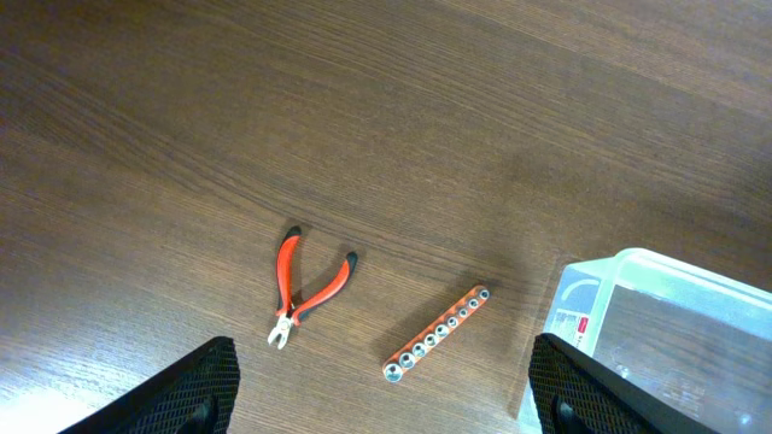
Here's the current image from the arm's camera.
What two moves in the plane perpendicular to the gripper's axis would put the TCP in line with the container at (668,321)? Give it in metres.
Right: 0.274 m, then down: 0.184 m.
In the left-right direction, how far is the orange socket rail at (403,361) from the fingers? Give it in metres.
Right: 0.015 m.
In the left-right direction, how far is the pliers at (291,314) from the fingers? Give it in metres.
Left: 0.088 m.
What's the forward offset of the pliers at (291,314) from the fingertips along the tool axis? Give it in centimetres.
21.2 cm.
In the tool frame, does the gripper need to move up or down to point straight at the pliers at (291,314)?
Down.
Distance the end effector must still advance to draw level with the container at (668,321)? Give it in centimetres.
22.5 cm.
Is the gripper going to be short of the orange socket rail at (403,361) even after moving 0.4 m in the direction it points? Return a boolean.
False
